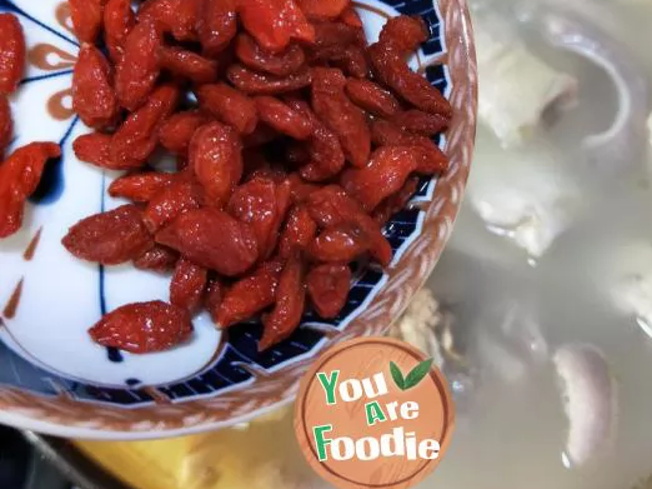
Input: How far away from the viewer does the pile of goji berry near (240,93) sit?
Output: 20.6 centimeters
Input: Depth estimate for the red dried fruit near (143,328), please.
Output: 20.2 centimeters
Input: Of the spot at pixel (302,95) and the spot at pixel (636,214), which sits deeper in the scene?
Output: The spot at pixel (636,214)
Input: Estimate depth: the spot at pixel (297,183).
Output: 21.1 centimeters
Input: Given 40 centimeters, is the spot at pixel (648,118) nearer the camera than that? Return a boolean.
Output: True
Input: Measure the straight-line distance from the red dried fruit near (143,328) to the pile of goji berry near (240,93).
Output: 4.6 centimeters
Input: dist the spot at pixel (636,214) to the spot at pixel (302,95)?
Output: 9.0 centimeters
